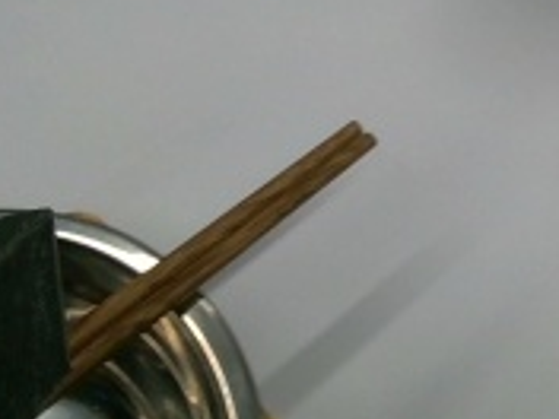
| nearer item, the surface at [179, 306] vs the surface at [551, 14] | The surface at [179, 306]. |
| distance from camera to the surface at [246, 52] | 10.8 inches. |
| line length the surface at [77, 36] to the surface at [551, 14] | 7.7 inches. |
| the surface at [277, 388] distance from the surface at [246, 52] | 5.3 inches. |
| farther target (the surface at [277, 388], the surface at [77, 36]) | The surface at [77, 36]. |
